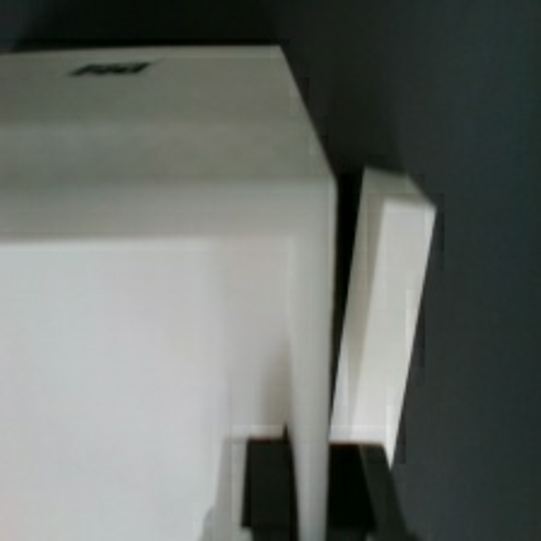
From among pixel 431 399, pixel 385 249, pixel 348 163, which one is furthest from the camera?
pixel 431 399

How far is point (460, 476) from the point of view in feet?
0.711

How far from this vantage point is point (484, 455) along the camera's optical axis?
0.703 feet

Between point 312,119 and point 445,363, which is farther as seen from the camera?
point 445,363

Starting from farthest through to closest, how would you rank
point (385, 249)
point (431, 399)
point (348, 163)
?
point (431, 399), point (348, 163), point (385, 249)

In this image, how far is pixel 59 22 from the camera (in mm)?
157

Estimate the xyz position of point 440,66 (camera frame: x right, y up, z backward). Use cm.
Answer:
(7.3, 5.0, -16.9)

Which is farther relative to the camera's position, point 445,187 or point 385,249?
point 445,187

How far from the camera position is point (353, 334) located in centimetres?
17.5

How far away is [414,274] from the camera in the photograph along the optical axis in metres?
0.154

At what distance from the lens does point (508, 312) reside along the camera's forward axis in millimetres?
196

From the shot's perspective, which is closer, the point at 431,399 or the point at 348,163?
the point at 348,163

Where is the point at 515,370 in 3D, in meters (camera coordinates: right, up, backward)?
(0.129, -0.031, -0.204)

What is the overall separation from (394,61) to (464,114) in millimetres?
36

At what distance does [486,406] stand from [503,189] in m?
0.069

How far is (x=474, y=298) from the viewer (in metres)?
0.194

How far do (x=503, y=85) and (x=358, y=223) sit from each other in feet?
0.238

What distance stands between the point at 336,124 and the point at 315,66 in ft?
0.058

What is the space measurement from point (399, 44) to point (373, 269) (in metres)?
0.058

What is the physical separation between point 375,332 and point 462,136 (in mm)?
68

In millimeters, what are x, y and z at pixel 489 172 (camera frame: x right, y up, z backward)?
(101, 25, -180)

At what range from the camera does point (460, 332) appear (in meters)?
0.197

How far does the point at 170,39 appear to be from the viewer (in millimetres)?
161
